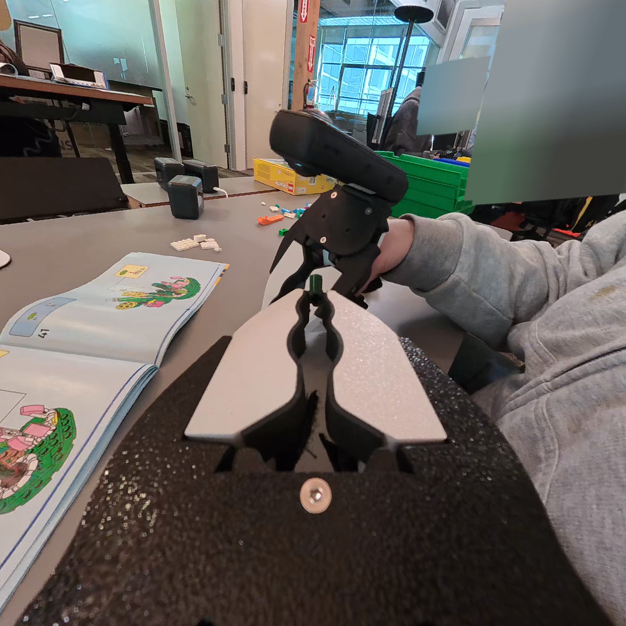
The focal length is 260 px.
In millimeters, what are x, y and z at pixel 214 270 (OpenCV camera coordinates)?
(-131, -57, 351)

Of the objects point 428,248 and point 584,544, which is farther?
point 428,248

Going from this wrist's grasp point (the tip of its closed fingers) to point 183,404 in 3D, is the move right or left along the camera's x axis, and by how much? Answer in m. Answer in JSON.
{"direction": "left", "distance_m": 0.035}

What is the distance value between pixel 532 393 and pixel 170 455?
0.716ft

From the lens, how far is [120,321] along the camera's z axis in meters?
0.233

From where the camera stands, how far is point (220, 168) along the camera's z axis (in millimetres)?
4473

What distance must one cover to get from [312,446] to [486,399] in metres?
0.184

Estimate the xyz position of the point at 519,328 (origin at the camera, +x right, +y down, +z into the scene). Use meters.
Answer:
(0.215, 0.016, 0.273)

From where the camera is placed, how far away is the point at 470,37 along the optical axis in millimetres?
4886

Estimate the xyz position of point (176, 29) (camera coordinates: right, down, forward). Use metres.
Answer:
(-1.871, -3.873, 3.592)

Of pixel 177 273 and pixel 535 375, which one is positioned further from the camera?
pixel 177 273

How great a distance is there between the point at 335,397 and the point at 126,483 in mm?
50

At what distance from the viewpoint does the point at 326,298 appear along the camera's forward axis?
0.388 ft

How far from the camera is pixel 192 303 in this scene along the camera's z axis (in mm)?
282

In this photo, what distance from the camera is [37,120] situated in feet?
3.912

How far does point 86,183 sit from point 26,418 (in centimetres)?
53.9

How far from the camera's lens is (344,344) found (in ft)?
0.302

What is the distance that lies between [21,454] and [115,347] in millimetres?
86

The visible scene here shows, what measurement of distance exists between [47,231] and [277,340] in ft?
1.579

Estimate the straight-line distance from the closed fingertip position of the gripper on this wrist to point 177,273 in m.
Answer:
0.258

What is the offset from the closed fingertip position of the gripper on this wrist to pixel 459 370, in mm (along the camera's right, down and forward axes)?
(240, 104, 289)

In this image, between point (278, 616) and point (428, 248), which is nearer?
point (278, 616)

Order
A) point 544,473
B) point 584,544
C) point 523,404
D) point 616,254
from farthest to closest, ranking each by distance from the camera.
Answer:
1. point 616,254
2. point 523,404
3. point 544,473
4. point 584,544

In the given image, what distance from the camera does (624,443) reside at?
0.114 meters

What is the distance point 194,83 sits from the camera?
13.351 ft

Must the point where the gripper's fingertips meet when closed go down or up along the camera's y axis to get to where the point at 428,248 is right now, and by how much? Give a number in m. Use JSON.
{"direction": "up", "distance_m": 0.054}

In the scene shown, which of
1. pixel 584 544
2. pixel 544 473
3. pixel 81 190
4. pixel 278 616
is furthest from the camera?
pixel 81 190
